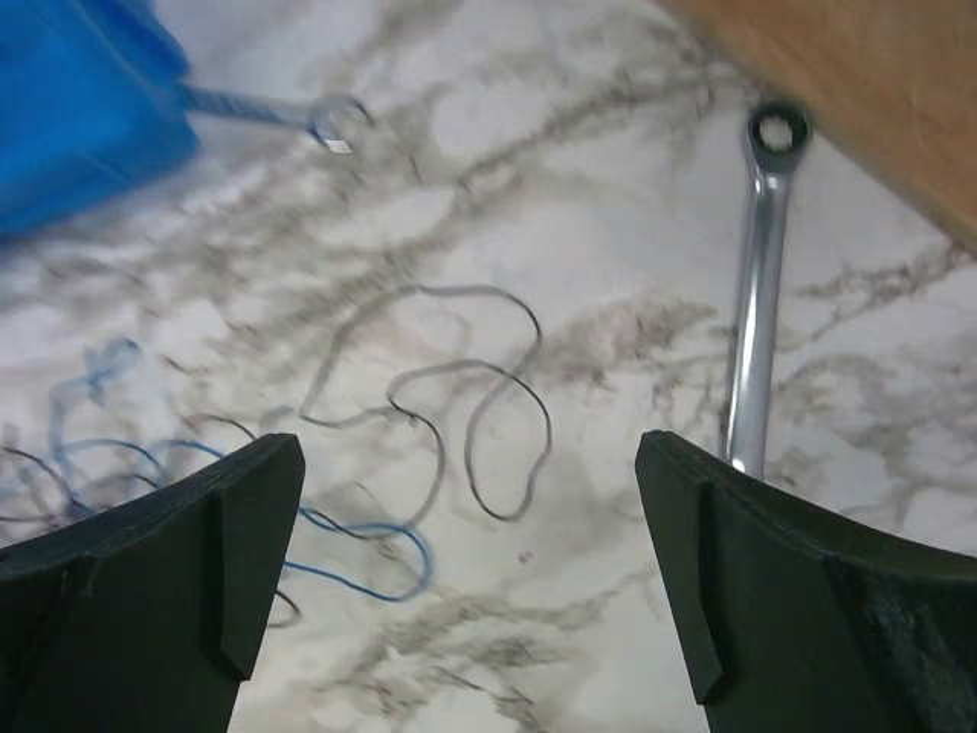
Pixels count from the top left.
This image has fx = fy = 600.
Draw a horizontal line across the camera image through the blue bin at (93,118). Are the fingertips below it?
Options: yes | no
yes

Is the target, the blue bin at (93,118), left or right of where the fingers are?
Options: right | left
left

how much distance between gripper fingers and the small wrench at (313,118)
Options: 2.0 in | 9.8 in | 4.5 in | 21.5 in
9.8 in

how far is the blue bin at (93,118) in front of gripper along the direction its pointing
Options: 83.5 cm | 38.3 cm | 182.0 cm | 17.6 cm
17.6 cm

